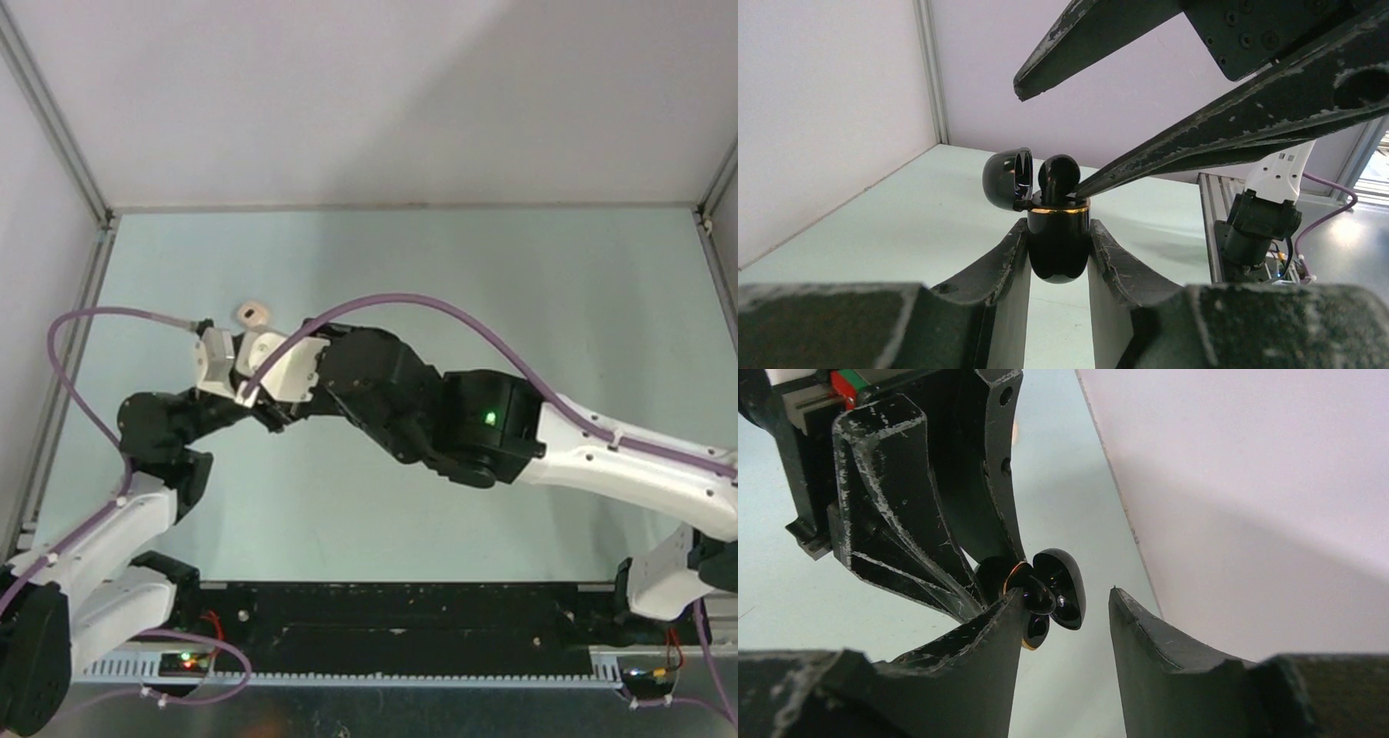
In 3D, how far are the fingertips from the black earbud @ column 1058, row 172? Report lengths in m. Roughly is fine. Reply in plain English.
That's about 0.04m.

